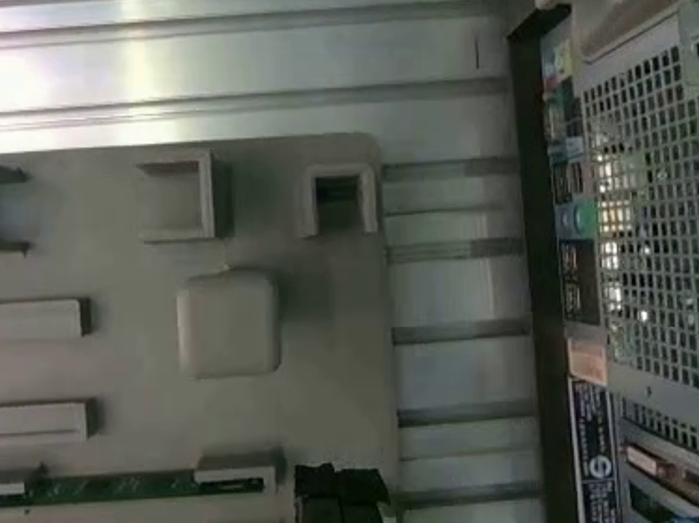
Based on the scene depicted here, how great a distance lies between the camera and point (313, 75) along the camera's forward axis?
357 mm

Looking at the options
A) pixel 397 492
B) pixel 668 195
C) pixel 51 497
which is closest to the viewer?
pixel 668 195

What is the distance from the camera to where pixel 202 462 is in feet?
1.12

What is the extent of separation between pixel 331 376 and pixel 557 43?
7.22 inches

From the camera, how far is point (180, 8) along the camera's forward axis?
350mm

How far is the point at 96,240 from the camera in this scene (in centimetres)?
34.1

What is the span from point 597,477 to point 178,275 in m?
0.22

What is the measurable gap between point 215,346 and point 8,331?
166mm

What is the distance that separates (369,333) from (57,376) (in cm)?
14.8

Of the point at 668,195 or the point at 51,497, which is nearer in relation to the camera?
the point at 668,195

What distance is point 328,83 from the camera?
35.8cm

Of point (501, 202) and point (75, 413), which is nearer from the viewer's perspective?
point (75, 413)

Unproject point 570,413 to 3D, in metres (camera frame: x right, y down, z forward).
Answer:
(0.102, 0.070, 0.356)

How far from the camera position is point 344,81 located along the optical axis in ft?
1.18

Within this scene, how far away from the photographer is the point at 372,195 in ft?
1.04

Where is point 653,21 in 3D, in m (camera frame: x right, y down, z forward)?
(0.101, -0.080, 0.249)

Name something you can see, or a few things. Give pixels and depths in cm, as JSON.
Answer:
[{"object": "slim green circuit-board stick", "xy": [99, 490], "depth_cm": 33.3}]

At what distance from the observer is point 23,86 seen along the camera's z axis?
1.127 feet
